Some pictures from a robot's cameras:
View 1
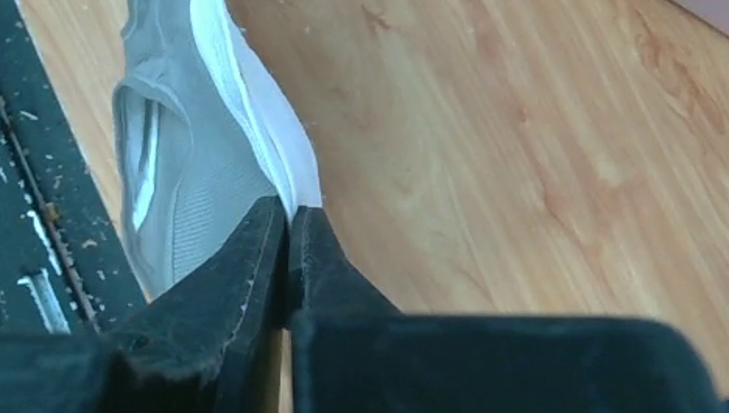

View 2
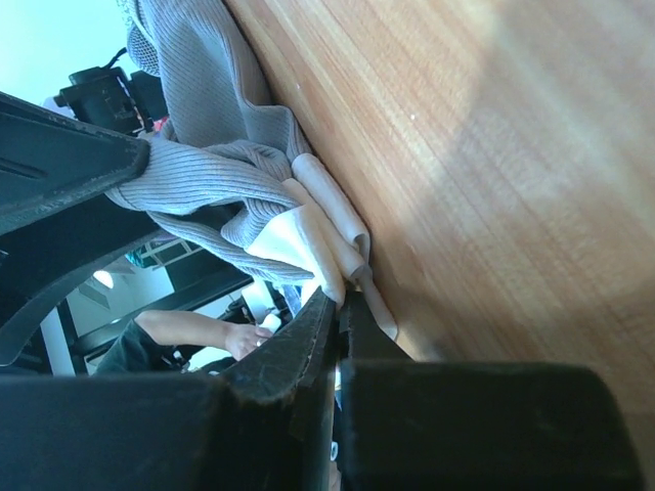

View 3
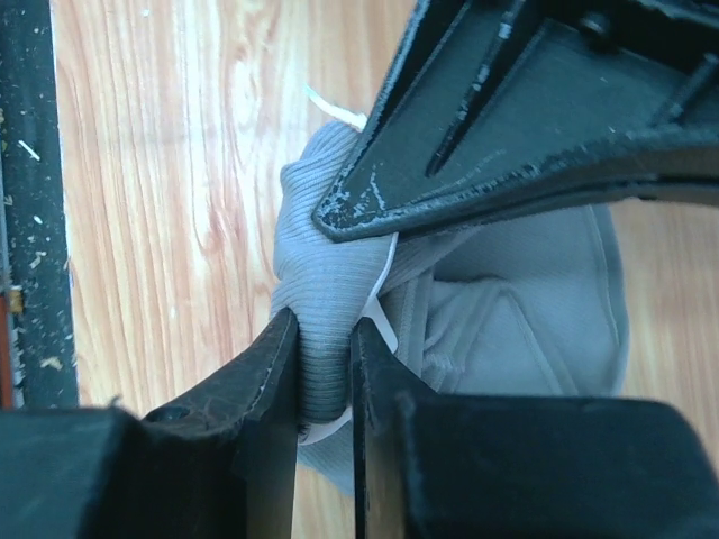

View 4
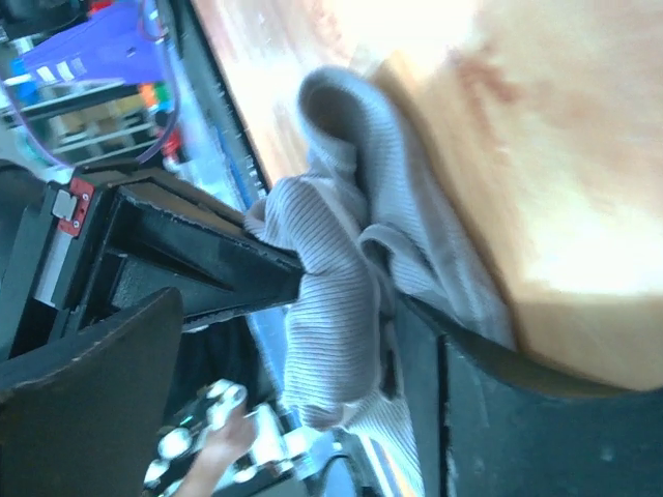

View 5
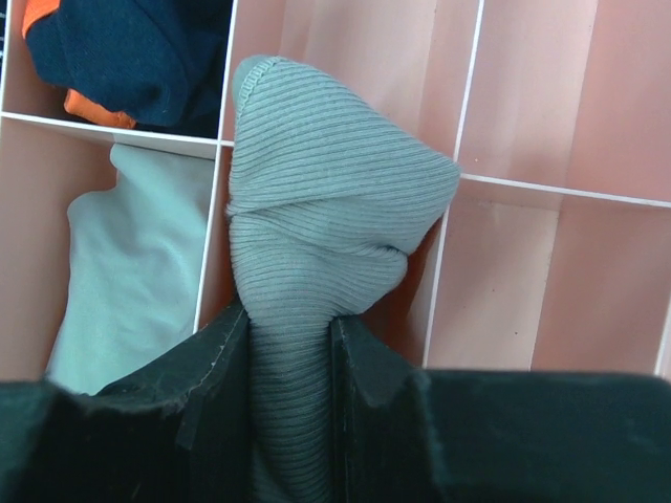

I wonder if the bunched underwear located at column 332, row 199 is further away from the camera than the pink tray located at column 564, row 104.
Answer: Nope
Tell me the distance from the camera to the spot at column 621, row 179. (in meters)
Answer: 0.146 m
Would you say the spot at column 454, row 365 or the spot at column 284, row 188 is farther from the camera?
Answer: The spot at column 454, row 365
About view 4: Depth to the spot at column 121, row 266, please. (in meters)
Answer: 0.162 m
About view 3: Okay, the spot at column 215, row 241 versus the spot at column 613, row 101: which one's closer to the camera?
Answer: The spot at column 613, row 101
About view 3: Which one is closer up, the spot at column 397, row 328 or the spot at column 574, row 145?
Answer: The spot at column 574, row 145
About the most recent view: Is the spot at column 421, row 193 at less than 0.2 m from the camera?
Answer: Yep
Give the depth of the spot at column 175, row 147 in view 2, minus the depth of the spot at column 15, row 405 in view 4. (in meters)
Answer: 0.094 m
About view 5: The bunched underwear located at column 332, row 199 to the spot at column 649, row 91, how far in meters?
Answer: 0.107 m
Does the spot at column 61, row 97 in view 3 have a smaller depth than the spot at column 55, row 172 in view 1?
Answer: Yep
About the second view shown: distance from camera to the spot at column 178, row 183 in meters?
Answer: 0.151 m
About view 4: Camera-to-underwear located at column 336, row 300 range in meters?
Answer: 0.145 m
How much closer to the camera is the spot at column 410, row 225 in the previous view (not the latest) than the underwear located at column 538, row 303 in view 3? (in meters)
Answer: 0.060 m
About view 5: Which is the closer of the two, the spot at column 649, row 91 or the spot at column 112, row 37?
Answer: The spot at column 112, row 37
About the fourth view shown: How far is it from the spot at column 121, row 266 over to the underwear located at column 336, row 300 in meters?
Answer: 0.082 m
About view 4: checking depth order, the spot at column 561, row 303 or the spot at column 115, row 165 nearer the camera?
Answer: The spot at column 561, row 303
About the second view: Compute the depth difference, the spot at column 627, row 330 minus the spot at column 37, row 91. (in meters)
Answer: -0.837 m
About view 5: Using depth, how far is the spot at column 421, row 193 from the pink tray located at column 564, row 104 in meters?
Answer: 0.102 m
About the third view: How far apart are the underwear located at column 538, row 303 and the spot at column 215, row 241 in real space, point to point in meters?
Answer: 0.123 m
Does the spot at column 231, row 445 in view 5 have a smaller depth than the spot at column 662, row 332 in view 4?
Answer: Nope
